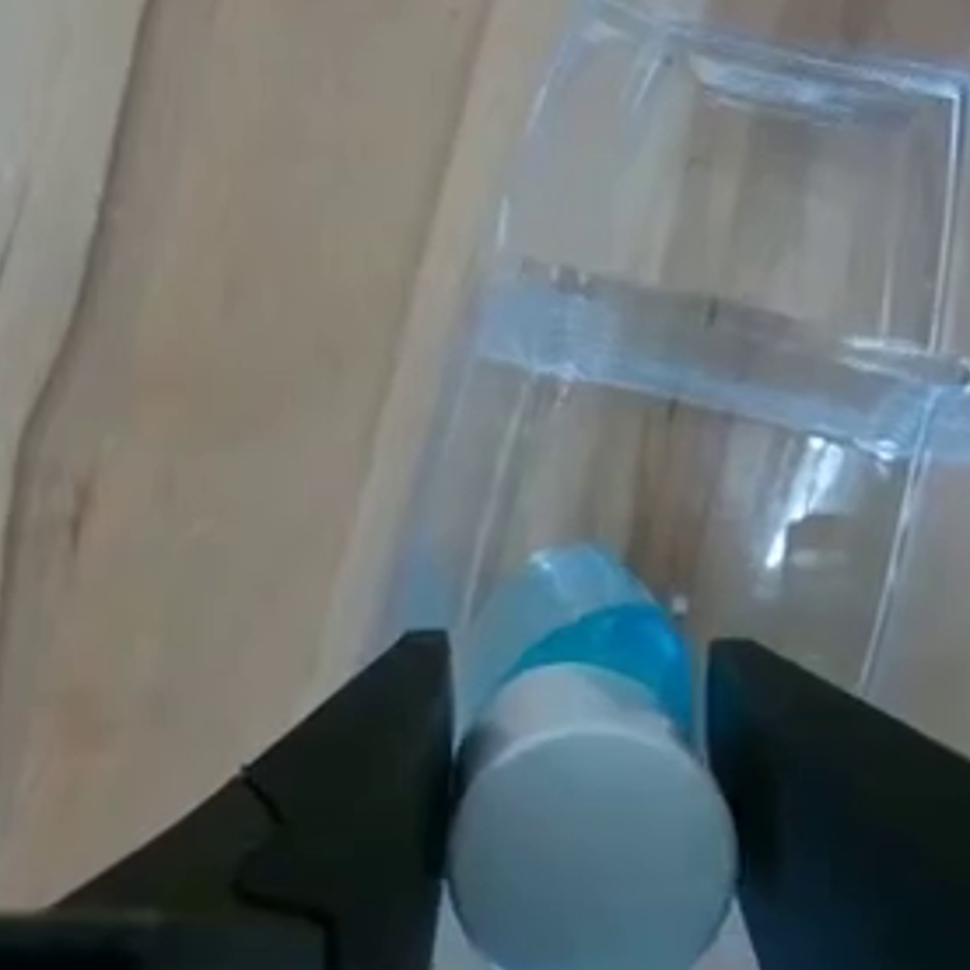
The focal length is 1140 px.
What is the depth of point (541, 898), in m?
0.09
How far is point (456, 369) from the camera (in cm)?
18.7
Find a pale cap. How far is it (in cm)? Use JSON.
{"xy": [569, 807], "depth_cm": 9.1}
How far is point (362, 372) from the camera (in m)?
0.19
